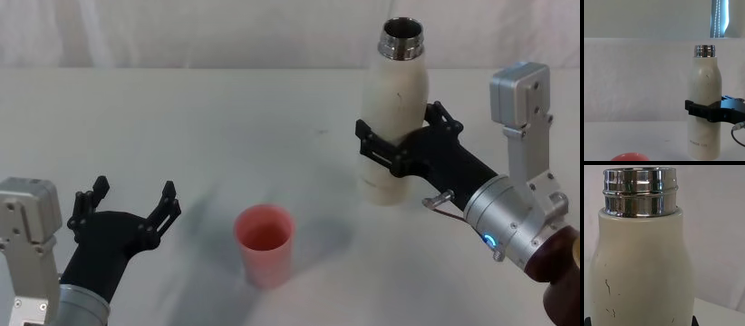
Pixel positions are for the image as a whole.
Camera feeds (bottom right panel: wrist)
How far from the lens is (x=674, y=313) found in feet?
0.436

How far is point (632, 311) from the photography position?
0.408 ft

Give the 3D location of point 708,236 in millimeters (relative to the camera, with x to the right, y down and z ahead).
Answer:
(95, -19, 519)

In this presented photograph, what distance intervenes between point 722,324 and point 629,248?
37.4 centimetres

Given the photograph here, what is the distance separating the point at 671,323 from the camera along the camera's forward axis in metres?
0.134

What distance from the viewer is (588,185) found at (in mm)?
642

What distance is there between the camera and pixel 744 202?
1.541ft

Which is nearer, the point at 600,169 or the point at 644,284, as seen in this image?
the point at 644,284

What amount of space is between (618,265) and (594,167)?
1.883 feet

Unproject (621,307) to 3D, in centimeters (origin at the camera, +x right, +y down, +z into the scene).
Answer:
(-2.4, 3.4, 12.4)

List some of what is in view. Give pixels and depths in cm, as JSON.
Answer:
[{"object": "speckled bottle", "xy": [641, 292], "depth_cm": 12.1}]

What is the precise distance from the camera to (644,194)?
111 millimetres

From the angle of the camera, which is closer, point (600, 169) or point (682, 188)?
point (682, 188)

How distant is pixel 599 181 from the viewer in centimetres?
62.1

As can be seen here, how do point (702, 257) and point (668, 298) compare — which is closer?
point (668, 298)

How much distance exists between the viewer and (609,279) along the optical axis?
0.398 feet

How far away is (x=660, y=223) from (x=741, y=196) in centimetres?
39.4

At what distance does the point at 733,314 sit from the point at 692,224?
20.6 cm
